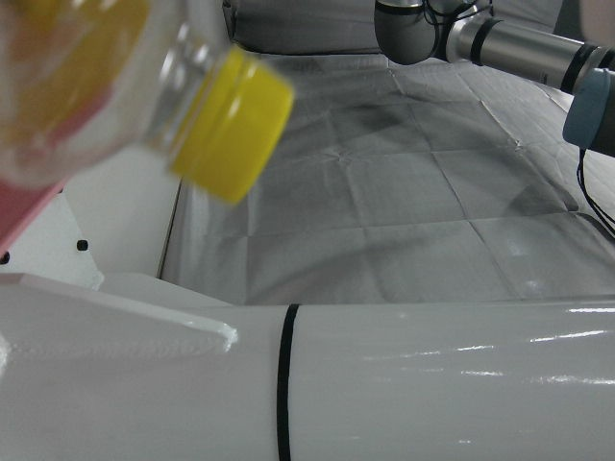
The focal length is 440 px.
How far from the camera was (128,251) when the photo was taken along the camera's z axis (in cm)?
51.9

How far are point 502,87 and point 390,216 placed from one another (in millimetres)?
613

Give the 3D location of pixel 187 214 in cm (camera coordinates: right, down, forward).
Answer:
(-19.0, -2.5, 69.6)

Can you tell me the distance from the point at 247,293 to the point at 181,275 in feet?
0.326

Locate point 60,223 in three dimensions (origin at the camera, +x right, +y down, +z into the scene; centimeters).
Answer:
(-20.2, -0.6, 35.9)

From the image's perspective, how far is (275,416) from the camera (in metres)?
0.255

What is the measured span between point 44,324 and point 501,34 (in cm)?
90.8

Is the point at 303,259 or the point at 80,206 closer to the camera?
the point at 80,206

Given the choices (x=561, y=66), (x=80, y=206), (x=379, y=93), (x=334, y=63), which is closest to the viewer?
(x=80, y=206)

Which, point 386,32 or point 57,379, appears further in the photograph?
point 386,32

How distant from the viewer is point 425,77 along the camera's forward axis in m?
1.164

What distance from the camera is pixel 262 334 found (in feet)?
0.965

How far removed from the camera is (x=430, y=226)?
2.355 ft

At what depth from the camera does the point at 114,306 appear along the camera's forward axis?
0.864 ft

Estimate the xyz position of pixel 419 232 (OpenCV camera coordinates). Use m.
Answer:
(0.176, 0.004, 0.705)

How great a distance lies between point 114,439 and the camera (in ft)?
0.799

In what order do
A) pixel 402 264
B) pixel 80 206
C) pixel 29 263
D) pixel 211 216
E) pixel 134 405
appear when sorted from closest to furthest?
pixel 134 405
pixel 29 263
pixel 80 206
pixel 402 264
pixel 211 216

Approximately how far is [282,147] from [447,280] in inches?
17.00

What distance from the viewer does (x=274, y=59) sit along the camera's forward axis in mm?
1211

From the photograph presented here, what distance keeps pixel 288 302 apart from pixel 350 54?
3.041ft

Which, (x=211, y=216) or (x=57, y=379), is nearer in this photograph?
(x=57, y=379)

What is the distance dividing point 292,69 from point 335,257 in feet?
2.273

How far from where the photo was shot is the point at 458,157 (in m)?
0.877
